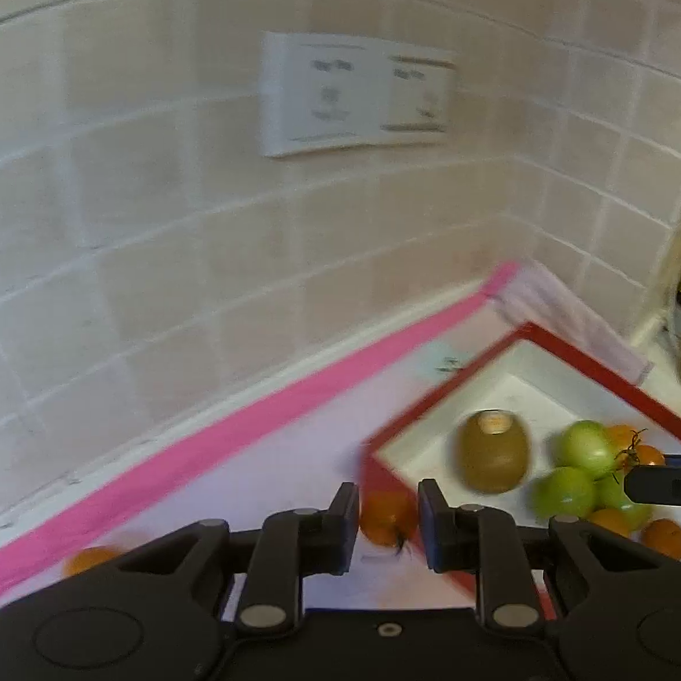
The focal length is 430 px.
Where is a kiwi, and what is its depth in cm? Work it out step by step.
Location: (493, 456)
Edges: (491, 410), (491, 495)
Span in the image = 495 - 410 = 85 px
Physical span ≈ 6.4 cm
Depth = focal length × physical span / span in the image = 430 × 6.4 / 85 = 32.4 cm
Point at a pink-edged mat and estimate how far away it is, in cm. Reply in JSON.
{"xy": [247, 423], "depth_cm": 33.4}
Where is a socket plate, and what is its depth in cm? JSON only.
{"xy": [355, 92], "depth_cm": 25.0}
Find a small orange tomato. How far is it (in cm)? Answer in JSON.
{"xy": [385, 518], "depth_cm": 13.5}
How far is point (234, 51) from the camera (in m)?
0.183
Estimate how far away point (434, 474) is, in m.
0.338
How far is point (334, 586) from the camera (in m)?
0.265
